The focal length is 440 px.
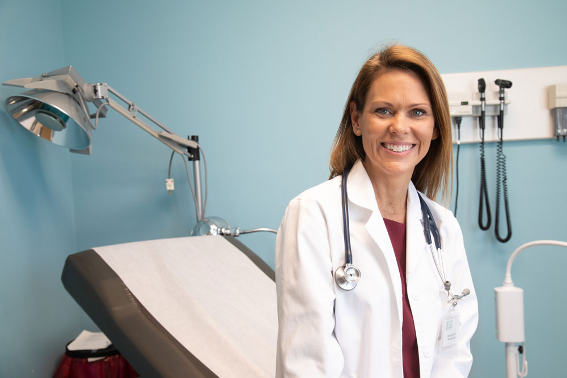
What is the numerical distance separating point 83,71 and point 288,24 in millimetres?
1142

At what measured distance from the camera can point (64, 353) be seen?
1.99m

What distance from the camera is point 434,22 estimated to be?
87.2 inches

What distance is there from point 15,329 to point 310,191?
159 centimetres

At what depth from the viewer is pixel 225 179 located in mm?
2350

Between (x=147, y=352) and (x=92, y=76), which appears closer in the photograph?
(x=147, y=352)

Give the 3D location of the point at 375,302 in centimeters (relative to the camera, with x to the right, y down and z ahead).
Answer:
(19, 24, 93)

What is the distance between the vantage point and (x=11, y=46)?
1.93 metres

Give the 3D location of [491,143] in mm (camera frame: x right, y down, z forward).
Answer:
(1037, -228, 2178)

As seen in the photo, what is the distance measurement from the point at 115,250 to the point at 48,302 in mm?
764

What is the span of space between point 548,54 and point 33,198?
2.56m

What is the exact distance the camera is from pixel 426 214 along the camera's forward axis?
3.75 ft

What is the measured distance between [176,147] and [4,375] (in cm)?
117

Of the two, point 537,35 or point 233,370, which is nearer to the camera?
point 233,370

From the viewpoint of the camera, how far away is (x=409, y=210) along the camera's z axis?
113 cm

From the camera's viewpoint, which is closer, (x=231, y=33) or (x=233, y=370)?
(x=233, y=370)

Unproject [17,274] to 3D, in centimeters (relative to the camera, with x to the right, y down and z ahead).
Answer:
(-114, 37, 189)

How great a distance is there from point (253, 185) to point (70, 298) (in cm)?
111

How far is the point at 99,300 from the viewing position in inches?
54.5

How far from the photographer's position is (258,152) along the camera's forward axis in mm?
2336

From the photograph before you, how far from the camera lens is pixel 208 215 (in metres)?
2.38
